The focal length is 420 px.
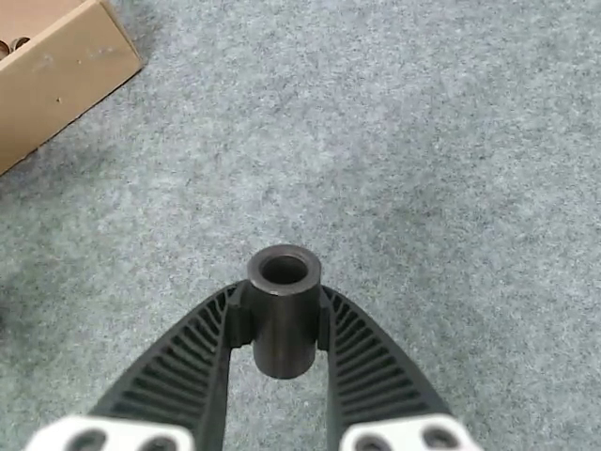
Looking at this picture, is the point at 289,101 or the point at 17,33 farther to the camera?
the point at 17,33

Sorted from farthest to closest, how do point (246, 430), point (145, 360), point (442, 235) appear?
point (442, 235) > point (246, 430) > point (145, 360)

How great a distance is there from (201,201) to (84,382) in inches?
5.36

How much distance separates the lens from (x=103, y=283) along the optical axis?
0.29 m

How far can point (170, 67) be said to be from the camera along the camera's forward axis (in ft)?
1.14

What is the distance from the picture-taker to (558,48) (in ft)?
1.02

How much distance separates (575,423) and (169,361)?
0.769ft

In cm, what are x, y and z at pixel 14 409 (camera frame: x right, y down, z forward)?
(-18.4, 11.4, 26.3)

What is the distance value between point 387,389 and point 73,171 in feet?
1.02

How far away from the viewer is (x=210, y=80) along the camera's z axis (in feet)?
1.11

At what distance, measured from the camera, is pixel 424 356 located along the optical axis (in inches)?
9.82

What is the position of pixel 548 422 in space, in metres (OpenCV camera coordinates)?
(0.131, 0.107, 0.231)

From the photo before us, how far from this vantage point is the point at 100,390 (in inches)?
10.32

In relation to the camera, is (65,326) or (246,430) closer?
(246,430)

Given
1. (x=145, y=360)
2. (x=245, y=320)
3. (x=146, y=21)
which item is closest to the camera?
(x=145, y=360)

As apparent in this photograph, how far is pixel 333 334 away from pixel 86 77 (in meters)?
0.30

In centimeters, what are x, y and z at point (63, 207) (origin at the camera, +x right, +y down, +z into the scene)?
(-18.0, -1.4, 31.1)

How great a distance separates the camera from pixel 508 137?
11.49 inches

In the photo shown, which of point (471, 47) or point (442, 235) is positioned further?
point (471, 47)

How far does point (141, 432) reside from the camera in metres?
0.07

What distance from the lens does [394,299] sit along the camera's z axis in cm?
26.2

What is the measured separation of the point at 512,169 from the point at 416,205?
0.07 meters

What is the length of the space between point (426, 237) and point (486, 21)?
184 millimetres
